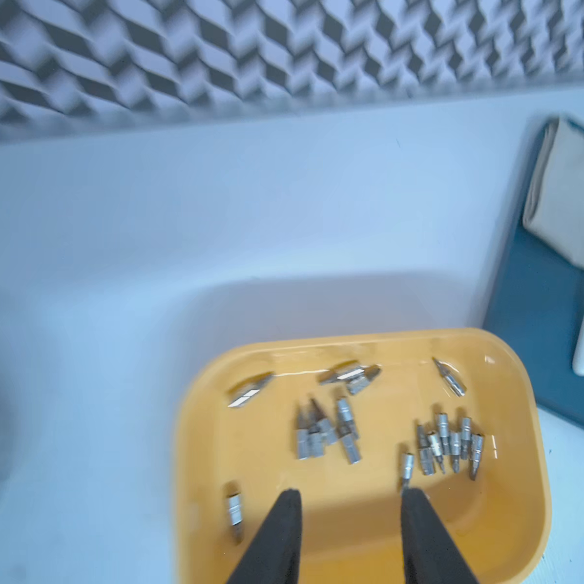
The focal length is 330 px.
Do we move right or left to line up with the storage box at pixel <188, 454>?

left

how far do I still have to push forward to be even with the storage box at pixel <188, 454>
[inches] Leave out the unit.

3.2

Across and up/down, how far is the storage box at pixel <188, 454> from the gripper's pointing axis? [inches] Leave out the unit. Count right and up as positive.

[-3.3, -3.4]

